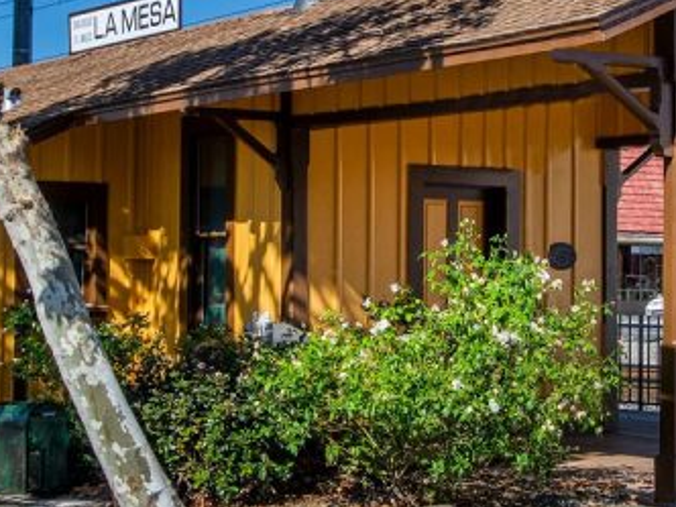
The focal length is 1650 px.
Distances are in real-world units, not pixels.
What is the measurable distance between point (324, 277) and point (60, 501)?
3224 millimetres

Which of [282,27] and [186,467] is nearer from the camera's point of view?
[186,467]

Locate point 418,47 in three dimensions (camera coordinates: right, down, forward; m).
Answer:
(0.57, -1.46, 11.70)

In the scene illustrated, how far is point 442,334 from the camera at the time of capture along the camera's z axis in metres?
11.1

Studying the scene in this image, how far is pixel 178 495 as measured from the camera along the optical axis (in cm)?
1163

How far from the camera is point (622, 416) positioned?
63.5 feet

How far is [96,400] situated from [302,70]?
2.99 metres

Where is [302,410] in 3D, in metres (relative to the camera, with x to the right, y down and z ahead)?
(-0.25, 1.10, 11.70)

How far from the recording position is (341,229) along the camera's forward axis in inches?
587

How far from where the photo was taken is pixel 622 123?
1644 cm

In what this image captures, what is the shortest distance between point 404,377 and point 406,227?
15.5 feet

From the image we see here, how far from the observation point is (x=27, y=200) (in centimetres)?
1172

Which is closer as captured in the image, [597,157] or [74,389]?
[74,389]

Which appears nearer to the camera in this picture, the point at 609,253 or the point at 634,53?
the point at 634,53

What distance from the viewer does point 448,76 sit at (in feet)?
48.7

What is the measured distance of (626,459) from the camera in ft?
47.6

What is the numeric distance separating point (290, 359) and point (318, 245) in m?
2.94

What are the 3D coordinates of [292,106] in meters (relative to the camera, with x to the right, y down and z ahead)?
(-0.41, -1.31, 14.71)

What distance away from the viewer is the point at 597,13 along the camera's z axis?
10.6 m

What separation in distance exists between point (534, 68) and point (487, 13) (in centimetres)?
242

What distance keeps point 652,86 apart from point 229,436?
3868mm
